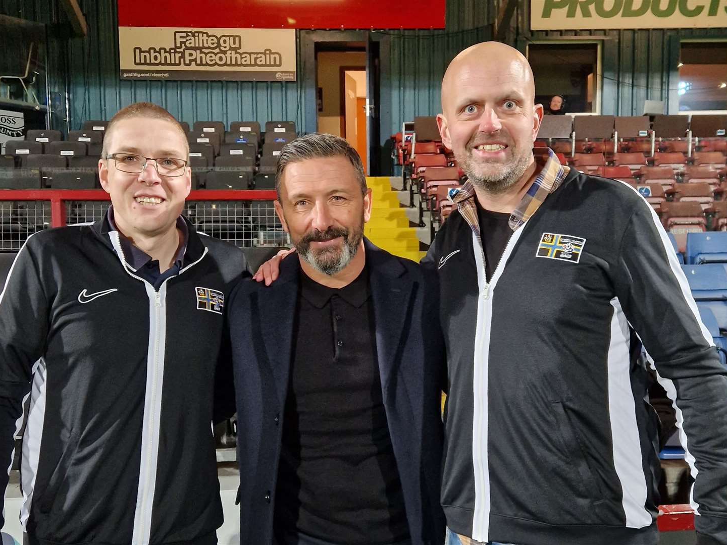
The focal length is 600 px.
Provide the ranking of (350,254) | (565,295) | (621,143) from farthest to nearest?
(621,143) → (350,254) → (565,295)

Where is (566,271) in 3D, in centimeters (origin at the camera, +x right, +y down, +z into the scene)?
(44, 0, 130)

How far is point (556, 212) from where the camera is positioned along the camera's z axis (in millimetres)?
1355

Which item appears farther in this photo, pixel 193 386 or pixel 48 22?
pixel 48 22

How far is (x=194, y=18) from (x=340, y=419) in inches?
393

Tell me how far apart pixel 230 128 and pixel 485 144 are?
9289 millimetres

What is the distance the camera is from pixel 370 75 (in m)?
10.6

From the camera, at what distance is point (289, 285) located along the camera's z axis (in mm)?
1553

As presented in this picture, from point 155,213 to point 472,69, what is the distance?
84 cm

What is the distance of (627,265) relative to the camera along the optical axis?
1278 mm

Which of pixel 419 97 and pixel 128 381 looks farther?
pixel 419 97

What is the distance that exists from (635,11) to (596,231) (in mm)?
10555

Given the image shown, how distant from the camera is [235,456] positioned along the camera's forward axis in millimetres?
2732

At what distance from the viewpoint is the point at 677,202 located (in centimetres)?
539

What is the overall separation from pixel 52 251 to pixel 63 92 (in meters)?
10.5

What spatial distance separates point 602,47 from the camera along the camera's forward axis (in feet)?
34.9

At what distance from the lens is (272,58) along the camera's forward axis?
34.1 feet

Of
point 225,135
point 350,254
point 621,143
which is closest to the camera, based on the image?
point 350,254

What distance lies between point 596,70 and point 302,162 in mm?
10629

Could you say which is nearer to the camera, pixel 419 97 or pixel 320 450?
pixel 320 450

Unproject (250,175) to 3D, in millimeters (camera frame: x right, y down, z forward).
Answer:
(-1008, -864, 5307)

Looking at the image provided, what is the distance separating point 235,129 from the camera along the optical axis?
9.97 metres

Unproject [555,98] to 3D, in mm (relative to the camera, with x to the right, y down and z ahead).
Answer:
(3182, -2899, 10012)
